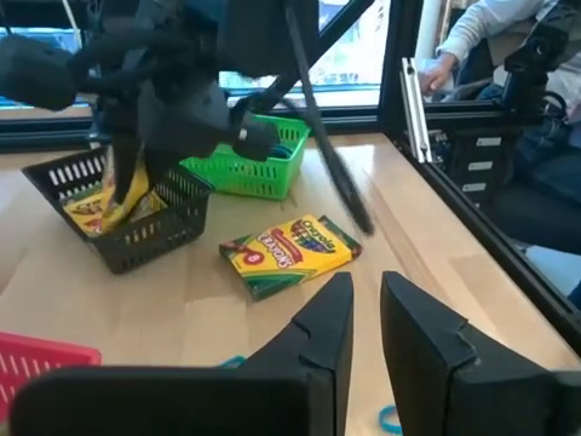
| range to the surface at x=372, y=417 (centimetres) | 23.6 |
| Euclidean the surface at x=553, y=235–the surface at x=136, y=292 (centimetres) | 91.5 |
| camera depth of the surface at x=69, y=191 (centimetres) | 40.1 |
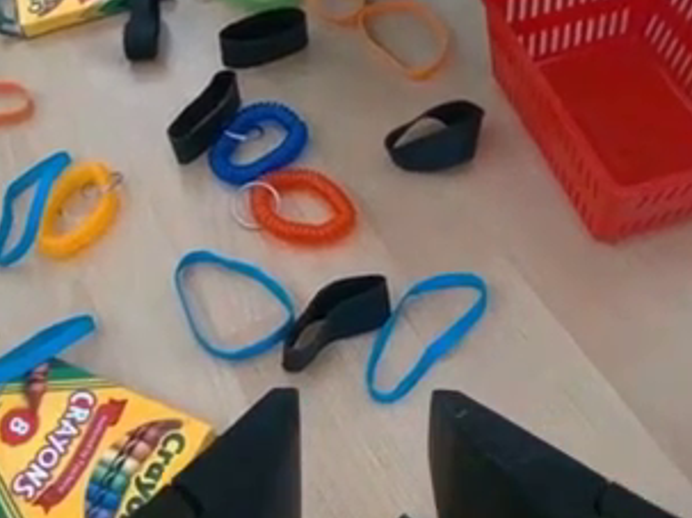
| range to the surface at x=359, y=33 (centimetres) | 46.1 |
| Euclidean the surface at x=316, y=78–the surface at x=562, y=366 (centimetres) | 22.0 |
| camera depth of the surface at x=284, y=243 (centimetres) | 37.3 |
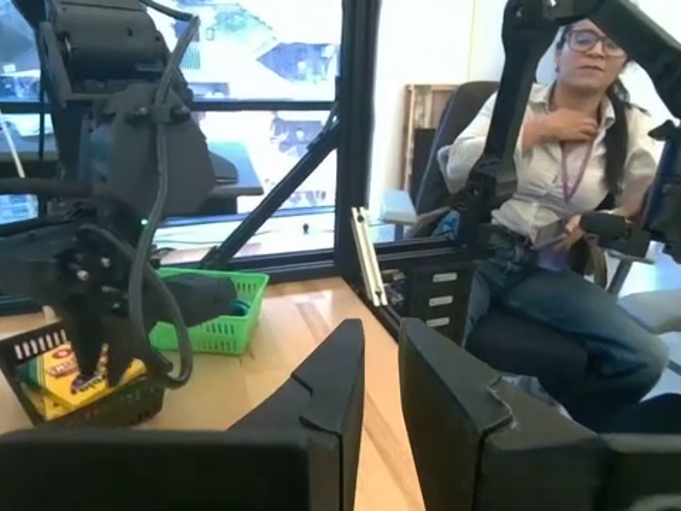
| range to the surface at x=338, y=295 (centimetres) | 67.3 |
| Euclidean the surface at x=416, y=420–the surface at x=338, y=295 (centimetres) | 58.6 |
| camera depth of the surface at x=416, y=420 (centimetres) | 8.8 |
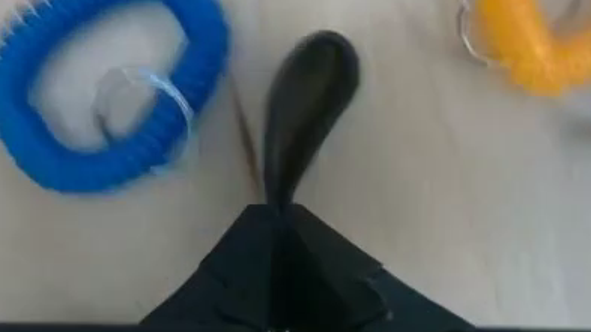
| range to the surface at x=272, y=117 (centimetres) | 10.8 |
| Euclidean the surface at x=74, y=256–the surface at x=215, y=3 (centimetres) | 6.8 |
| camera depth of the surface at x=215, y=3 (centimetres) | 10.0 |
